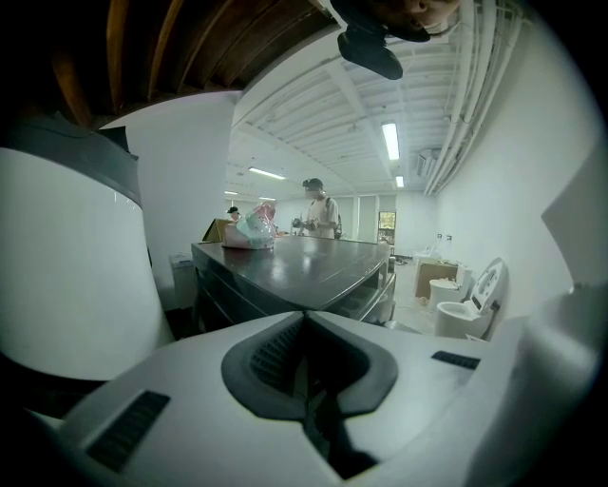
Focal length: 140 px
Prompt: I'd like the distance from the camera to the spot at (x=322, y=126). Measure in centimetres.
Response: 206.0 cm

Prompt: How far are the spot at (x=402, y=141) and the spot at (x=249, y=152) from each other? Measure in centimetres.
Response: 325.4 cm

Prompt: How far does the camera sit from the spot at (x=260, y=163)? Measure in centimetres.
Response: 360.9 cm

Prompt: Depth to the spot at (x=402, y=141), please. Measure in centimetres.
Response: 196.0 cm

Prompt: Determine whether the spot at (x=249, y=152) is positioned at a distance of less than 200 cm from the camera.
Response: no

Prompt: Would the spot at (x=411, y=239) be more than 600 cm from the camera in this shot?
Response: no

